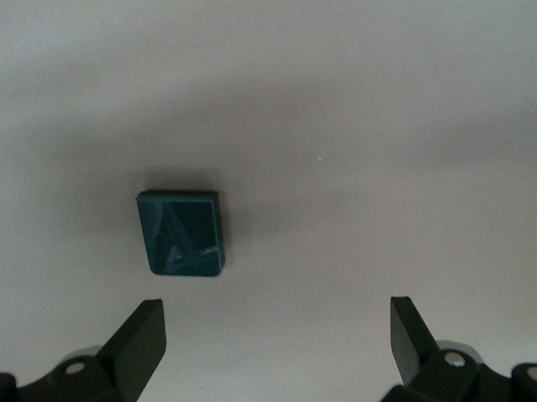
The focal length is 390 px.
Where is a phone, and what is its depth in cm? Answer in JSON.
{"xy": [180, 232], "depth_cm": 34.5}
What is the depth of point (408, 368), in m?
0.123
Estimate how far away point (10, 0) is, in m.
0.305
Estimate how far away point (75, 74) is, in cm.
32.1
